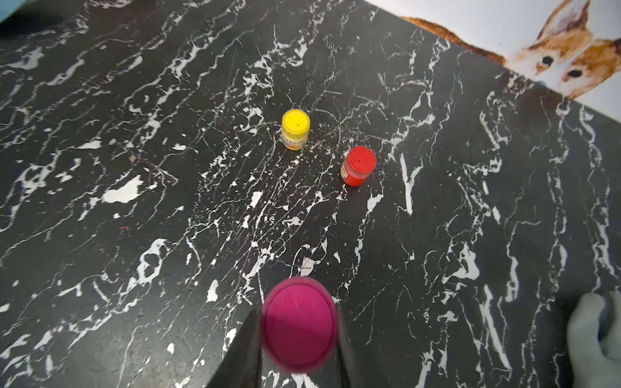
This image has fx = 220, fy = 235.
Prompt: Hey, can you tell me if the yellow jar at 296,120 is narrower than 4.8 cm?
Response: yes

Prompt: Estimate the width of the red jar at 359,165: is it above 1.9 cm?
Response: yes

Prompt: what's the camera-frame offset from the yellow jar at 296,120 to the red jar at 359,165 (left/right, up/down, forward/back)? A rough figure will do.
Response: 7 cm to the right, 5 cm down, 1 cm back

